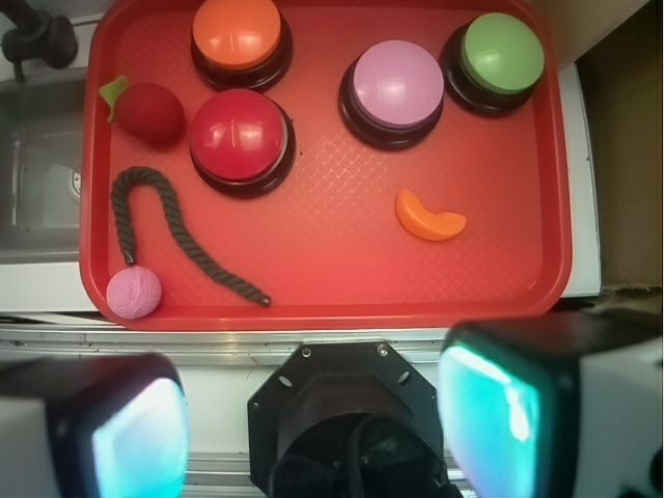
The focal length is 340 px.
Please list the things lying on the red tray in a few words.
Four domed buttons, red toy with green top, dark rope, pink ball, orange crescent
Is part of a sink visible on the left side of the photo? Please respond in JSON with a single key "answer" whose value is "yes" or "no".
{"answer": "yes"}
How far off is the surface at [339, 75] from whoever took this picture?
approx. 29.3 centimetres
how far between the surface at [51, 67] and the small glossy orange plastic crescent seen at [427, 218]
approx. 38.8 centimetres
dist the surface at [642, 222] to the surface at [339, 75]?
approx. 28.8 centimetres
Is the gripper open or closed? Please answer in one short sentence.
The gripper is open.
